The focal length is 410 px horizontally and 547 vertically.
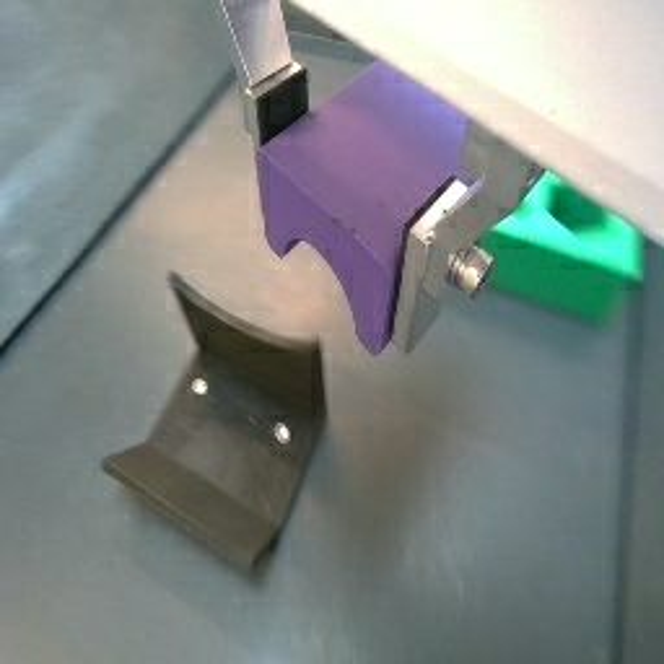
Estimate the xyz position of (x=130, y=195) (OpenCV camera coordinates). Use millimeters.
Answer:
(-216, -114, 449)

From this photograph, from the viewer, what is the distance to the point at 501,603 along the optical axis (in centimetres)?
25.2

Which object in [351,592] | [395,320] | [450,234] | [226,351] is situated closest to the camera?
[450,234]

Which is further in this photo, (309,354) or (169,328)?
(169,328)

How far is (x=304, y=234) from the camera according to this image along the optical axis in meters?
0.140

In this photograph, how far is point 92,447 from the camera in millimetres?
317

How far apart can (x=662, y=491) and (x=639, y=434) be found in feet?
0.120

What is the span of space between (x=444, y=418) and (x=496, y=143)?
0.243 meters

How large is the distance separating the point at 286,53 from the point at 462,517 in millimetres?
243

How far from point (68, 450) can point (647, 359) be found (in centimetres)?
45.1

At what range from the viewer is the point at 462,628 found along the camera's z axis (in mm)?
247

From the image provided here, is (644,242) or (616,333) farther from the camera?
(644,242)

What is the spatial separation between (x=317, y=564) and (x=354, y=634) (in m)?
0.039

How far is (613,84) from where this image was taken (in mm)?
57

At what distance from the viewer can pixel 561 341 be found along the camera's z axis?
33.4cm

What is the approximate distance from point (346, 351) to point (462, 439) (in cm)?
10.6

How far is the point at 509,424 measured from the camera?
0.304 m

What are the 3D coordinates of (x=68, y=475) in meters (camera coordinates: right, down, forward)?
(-0.196, 0.083, 0.307)

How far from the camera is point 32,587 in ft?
0.896

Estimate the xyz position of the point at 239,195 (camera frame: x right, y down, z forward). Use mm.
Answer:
(-92, -112, 441)

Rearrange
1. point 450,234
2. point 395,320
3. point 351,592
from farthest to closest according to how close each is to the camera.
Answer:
point 351,592 → point 395,320 → point 450,234

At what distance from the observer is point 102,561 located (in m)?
0.278

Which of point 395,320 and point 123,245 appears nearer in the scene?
point 395,320
